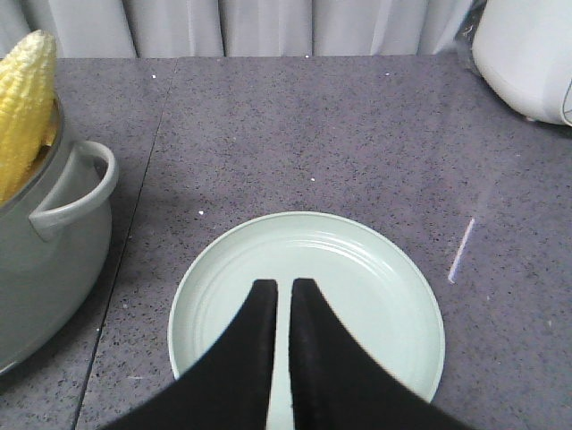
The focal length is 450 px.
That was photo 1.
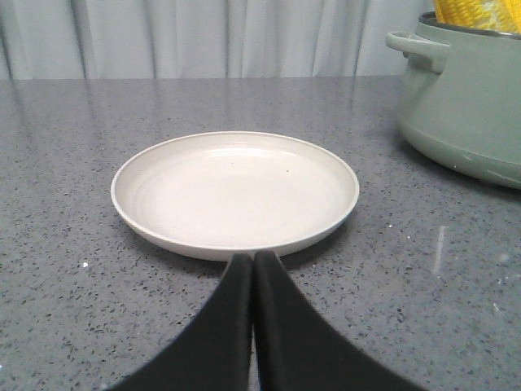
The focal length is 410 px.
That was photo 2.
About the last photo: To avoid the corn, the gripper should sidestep left.
